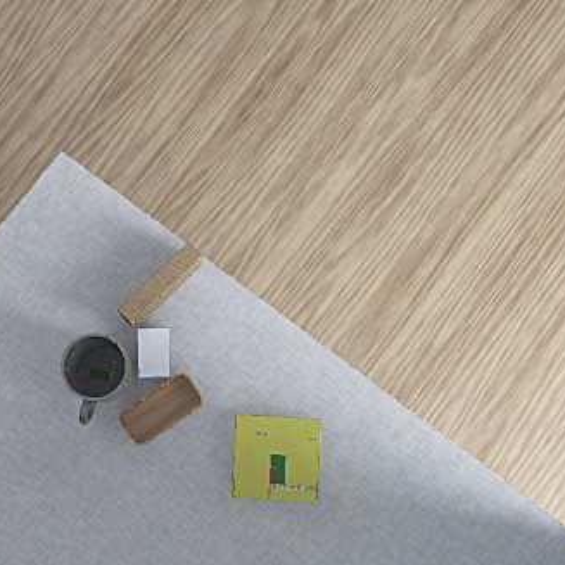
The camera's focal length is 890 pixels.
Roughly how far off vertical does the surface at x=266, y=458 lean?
90 degrees
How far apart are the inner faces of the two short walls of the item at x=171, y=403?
102 millimeters
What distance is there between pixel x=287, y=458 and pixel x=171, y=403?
168 millimeters
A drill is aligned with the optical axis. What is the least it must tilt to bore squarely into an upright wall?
79 degrees
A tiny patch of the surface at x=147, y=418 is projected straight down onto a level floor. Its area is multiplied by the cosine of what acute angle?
0 degrees
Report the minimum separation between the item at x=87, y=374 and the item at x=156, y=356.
8 millimeters
